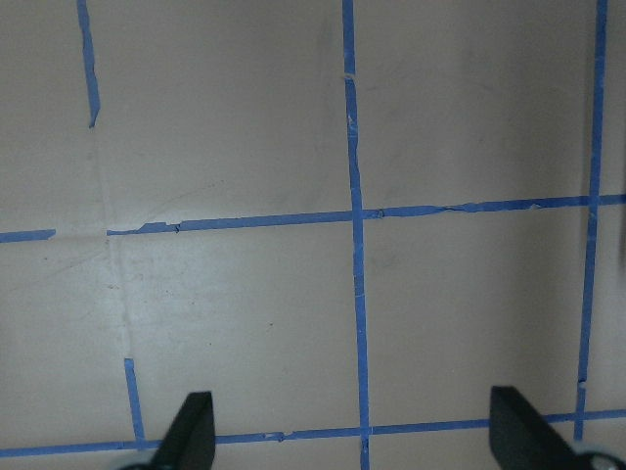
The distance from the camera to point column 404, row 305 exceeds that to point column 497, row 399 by 33.5 centimetres.
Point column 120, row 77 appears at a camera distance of 42.8 centimetres.
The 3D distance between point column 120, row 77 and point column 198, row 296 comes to 22.4 centimetres.
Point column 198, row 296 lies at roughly 47.0 centimetres from the camera.
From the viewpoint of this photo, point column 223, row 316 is 47.4 centimetres away.
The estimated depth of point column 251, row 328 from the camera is 47.7 centimetres.
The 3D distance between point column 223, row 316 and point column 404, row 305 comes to 18.9 centimetres.
